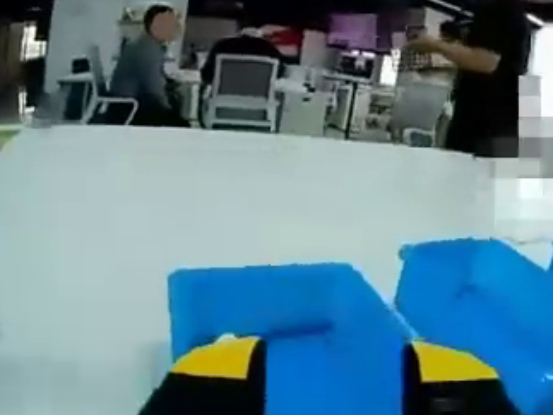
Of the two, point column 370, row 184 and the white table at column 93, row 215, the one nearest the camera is the white table at column 93, row 215.
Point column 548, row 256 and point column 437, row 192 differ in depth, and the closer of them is point column 548, row 256.
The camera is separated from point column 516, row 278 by 272mm.
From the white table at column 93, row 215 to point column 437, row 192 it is 554mm.
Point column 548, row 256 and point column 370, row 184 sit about 324mm from each other.
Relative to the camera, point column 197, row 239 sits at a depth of 364mm.
